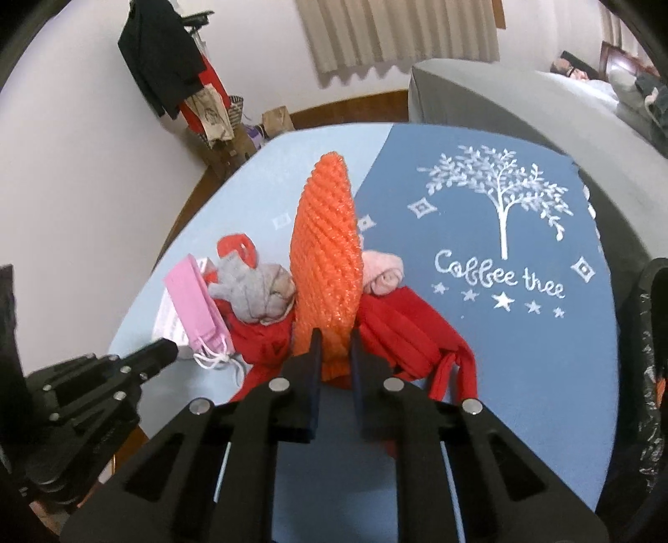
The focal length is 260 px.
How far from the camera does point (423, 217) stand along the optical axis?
0.825ft

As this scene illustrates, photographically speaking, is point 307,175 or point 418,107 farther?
point 418,107

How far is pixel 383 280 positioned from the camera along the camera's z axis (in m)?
0.181

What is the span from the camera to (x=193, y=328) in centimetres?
18.4

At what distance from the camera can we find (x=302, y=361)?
9.4 centimetres

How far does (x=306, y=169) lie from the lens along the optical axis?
0.371 meters

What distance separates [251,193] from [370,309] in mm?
296

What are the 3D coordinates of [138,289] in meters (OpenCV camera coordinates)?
(-0.857, 0.065, 0.868)

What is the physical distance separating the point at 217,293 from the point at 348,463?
6.33 inches

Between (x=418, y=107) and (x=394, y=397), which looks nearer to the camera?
(x=394, y=397)

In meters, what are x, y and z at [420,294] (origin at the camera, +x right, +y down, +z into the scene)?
(0.069, 0.016, 0.202)

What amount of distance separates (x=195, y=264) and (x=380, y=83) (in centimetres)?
215.2

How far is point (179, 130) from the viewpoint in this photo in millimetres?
1210

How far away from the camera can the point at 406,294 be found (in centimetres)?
17.6

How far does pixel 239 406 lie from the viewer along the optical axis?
0.217 ft

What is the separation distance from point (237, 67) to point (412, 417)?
2.292m

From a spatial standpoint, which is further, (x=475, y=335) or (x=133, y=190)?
(x=133, y=190)
